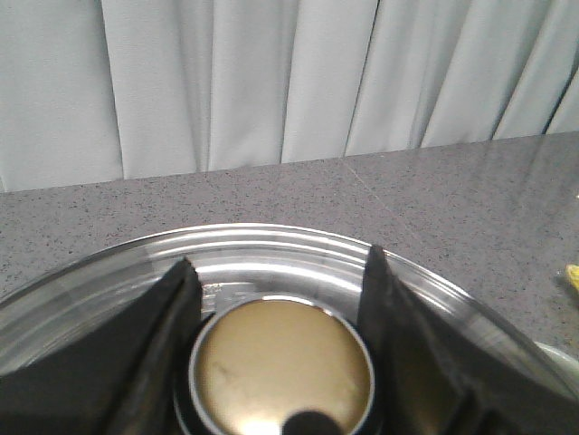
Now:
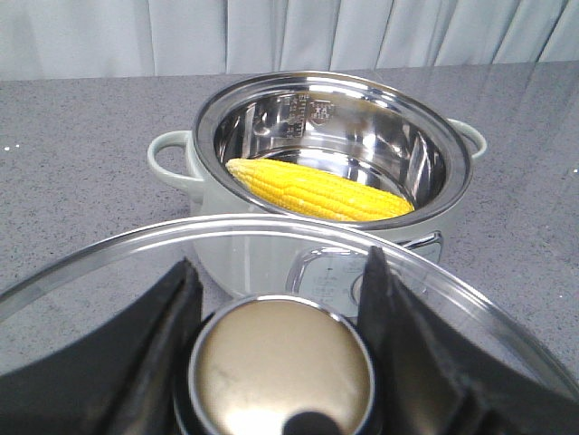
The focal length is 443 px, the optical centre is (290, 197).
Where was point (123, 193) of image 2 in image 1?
out of view
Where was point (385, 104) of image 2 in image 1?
hidden
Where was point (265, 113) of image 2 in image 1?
hidden
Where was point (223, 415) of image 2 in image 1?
moved
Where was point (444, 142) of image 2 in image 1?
out of view
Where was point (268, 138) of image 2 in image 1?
hidden
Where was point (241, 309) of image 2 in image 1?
moved
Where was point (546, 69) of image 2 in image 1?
[558, 142]
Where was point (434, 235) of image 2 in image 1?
out of view
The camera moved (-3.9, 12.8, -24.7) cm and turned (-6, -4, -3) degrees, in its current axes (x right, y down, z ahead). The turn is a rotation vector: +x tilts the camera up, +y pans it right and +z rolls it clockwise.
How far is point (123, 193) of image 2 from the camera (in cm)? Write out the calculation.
In image 1: out of view, so can't triangulate
Depth by eye ≈ 50.0 cm
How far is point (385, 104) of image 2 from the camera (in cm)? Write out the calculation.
In image 1: hidden, so can't triangulate
Depth by eye ≈ 45.3 cm
